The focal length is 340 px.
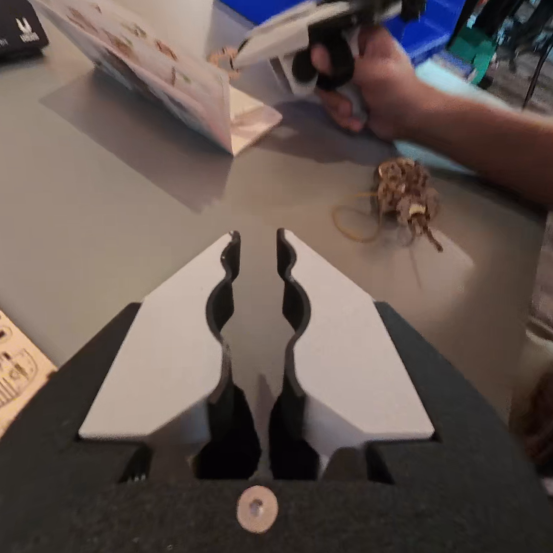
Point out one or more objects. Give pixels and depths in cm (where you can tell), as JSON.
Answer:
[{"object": "grey bench", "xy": [84, 198], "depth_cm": 23.2}, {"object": "loose rubber band", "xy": [353, 222]}, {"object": "half-built wooden assembly", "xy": [404, 194], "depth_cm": 29.7}]

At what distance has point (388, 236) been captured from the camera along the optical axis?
0.303m

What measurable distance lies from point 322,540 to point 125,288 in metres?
0.189

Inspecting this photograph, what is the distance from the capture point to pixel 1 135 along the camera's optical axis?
0.240 meters

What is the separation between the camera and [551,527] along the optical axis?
5.4 centimetres

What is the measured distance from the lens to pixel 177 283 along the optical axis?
0.336 ft

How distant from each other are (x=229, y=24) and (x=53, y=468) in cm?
52.8

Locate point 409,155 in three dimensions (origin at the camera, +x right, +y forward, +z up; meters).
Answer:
(0.147, 0.387, 0.136)

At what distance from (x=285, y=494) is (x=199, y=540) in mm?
13

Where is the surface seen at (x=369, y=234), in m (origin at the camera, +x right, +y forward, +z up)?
(0.079, 0.297, 0.036)

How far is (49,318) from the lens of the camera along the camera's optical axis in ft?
0.604

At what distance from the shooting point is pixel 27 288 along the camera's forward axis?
189 millimetres

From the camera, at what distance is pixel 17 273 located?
7.54 inches

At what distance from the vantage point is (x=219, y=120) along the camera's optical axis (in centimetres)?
24.7

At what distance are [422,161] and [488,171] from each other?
66mm
